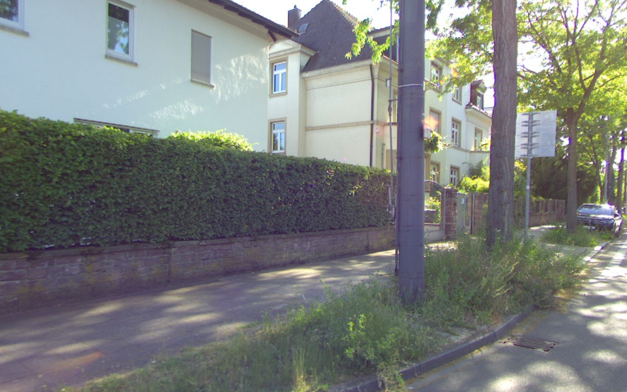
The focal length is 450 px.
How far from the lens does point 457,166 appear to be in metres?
33.0

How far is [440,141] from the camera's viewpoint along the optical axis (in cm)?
2982

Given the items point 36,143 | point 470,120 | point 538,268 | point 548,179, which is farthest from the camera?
point 548,179

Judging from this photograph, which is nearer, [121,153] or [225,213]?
[121,153]

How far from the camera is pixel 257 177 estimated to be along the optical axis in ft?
26.2

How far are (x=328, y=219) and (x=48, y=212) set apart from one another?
6.12 meters

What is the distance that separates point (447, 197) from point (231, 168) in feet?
36.4

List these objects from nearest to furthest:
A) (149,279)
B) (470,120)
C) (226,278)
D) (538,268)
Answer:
(149,279), (226,278), (538,268), (470,120)

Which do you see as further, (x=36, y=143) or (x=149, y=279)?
(x=149, y=279)

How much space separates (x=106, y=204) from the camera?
5691mm

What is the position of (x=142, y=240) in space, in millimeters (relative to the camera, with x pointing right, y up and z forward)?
(-2520, -624, 6428)

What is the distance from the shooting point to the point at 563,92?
18.1m

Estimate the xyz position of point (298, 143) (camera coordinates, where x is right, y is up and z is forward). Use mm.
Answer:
(-884, 2742, 24657)

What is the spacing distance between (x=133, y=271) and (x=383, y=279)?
409cm

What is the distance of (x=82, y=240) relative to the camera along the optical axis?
18.6ft

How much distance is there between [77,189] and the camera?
5.35 m

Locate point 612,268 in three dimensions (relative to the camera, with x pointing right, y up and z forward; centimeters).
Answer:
(709, -168, 1141)

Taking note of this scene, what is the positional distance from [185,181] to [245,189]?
133cm

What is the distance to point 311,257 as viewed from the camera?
9.59 metres

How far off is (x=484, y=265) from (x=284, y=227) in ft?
12.0

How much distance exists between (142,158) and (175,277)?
1788 mm

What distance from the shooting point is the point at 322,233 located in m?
9.86

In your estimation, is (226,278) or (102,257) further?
(226,278)
